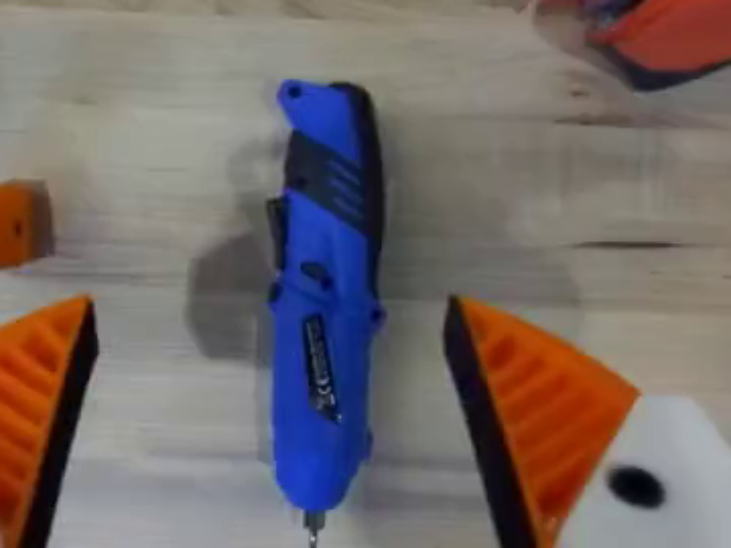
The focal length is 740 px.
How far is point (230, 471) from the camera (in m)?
0.391
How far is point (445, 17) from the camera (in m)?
0.361
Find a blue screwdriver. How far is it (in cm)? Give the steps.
Location: (329, 206)
Endpoints: (325, 86), (325, 512)
Span in pixels = 512 - 86 = 426 px
Physical span ≈ 19.9 cm
Depth = focal length * physical span / span in pixels = 740 * 19.9 / 426 = 34.6 cm
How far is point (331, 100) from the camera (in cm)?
33.3
